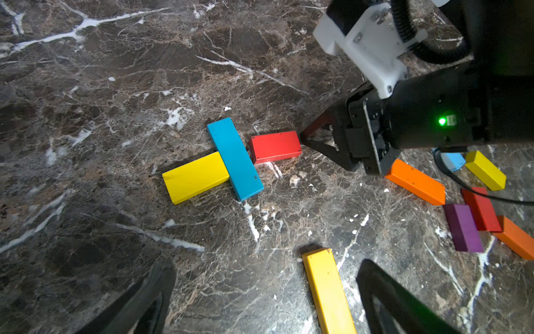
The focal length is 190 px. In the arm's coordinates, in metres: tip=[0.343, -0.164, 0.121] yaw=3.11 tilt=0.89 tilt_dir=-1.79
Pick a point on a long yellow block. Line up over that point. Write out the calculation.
Long yellow block: pixel (479, 165)
Spot straight below the gripper: (238, 257)
Error right in the image: about 0.384 m
Error up in the image: about 0.122 m
Image right, in the arm's axes = (cos(yaw), sin(yaw)) = (cos(3.11), sin(3.11)) = (-1.000, 0.032)
Image up, in the arm's axes = (-sin(yaw), cos(yaw)) = (-0.032, -1.000)
Move = error right * image right + error up * image up = 0.384 * (-1.000, 0.032) + 0.122 * (-0.032, -1.000) = (-0.388, -0.110) m
New position = tip + move = (0.343, -0.164) + (-0.388, -0.110) = (-0.045, -0.274) m
Distance to move = sqrt((-0.388)^2 + (-0.110)^2) = 0.403 m
Lined up before moving (within 0.02 m)? 0.403 >= 0.02, so no
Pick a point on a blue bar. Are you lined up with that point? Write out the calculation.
Blue bar: pixel (245, 181)
Spot straight below the gripper: (238, 257)
Error right in the image: about 0.003 m
Error up in the image: about 0.070 m
Image right, in the arm's axes = (cos(yaw), sin(yaw)) = (cos(3.11), sin(3.11)) = (-1.000, 0.032)
Image up, in the arm's axes = (-sin(yaw), cos(yaw)) = (-0.032, -1.000)
Move = error right * image right + error up * image up = 0.003 * (-1.000, 0.032) + 0.070 * (-0.032, -1.000) = (-0.005, -0.070) m
New position = tip + move = (0.343, -0.164) + (-0.005, -0.070) = (0.338, -0.234) m
Distance to move = sqrt((-0.005)^2 + (-0.070)^2) = 0.070 m
Lined up (within 0.02 m)? 0.070 >= 0.02, so no
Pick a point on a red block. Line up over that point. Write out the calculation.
Red block: pixel (275, 146)
Spot straight below the gripper: (238, 257)
Error right in the image: about 0.036 m
Error up in the image: about 0.112 m
Image right, in the arm's axes = (cos(yaw), sin(yaw)) = (cos(3.11), sin(3.11)) = (-1.000, 0.032)
Image up, in the arm's axes = (-sin(yaw), cos(yaw)) = (-0.032, -1.000)
Move = error right * image right + error up * image up = 0.036 * (-1.000, 0.032) + 0.112 * (-0.032, -1.000) = (-0.040, -0.111) m
New position = tip + move = (0.343, -0.164) + (-0.040, -0.111) = (0.303, -0.275) m
Distance to move = sqrt((-0.040)^2 + (-0.111)^2) = 0.118 m
Lined up before moving (within 0.02 m)? 0.118 >= 0.02, so no
